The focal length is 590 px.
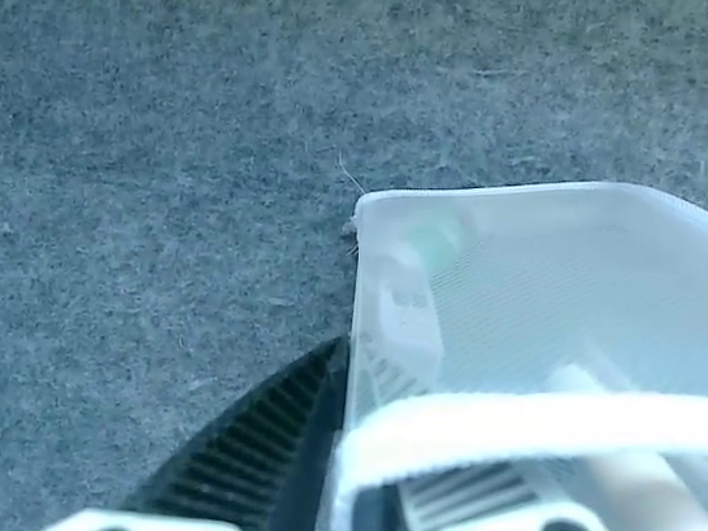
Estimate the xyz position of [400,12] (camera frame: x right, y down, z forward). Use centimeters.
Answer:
(2.2, -11.8, 27.4)

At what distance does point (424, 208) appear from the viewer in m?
0.26

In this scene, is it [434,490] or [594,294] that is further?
[594,294]

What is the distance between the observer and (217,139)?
27.5 cm

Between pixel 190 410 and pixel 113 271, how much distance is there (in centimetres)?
7.4

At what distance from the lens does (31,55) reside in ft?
0.90

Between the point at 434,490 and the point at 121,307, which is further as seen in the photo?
the point at 121,307

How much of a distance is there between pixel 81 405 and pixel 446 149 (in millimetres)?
208

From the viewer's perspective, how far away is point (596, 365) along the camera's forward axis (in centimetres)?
23.0

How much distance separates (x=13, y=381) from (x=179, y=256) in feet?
0.32

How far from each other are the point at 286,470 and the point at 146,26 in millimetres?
245

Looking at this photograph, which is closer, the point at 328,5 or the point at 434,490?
the point at 434,490

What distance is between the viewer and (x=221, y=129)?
27.5 centimetres

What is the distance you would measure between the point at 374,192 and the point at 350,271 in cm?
3.9

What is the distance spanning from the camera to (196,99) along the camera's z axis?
0.899 ft

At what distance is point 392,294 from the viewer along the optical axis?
240 mm

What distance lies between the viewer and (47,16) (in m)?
0.27

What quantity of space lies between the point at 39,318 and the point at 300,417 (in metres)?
0.22

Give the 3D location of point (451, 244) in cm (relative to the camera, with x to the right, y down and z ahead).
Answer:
(4.2, -0.9, 25.2)

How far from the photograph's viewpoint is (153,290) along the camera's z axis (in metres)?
0.28

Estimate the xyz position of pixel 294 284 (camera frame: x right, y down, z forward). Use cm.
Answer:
(-2.8, 0.9, 27.6)
